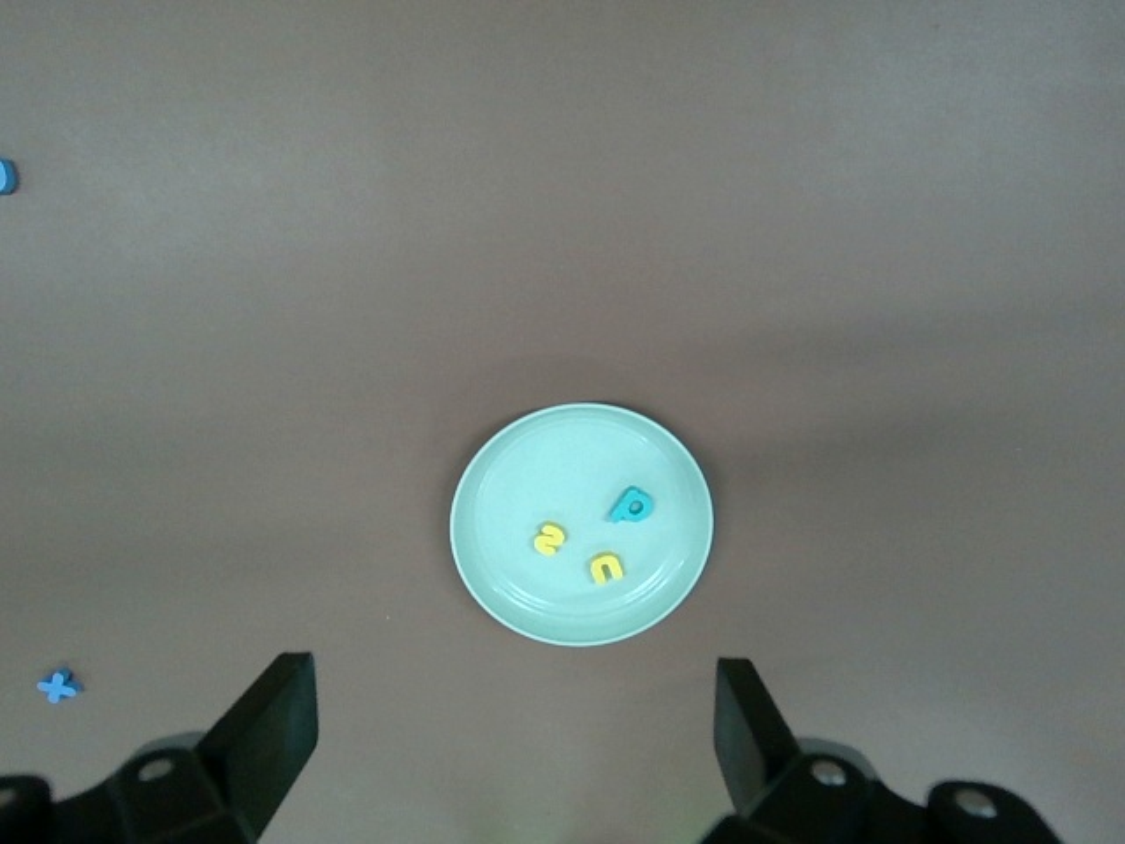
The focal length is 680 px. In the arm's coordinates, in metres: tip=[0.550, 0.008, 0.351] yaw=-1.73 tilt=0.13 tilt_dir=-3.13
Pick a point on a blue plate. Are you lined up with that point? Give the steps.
Blue plate: pixel (580, 519)
Spot straight below the gripper: (536, 389)
Offset right in the image ≈ 0.033 m
Offset up in the image ≈ -0.104 m
Image right, in the arm's axes = (cos(yaw), sin(yaw)) = (cos(-1.73), sin(-1.73)) = (-0.159, -0.987)
Image up, in the arm's axes = (-sin(yaw), cos(yaw)) = (0.987, -0.159)
Move = offset right × image right + offset up × image up = 0.033 × (-0.159, -0.987) + (-0.104) × (0.987, -0.159) = (-0.108, -0.016) m
Goal = tip + move = (0.550, 0.008) + (-0.108, -0.016) = (0.442, -0.008) m
Distance to move = √((-0.108)² + (-0.016)²) = 0.109 m
Lined up (within 0.02 m)? 0.109 ≥ 0.02, so no
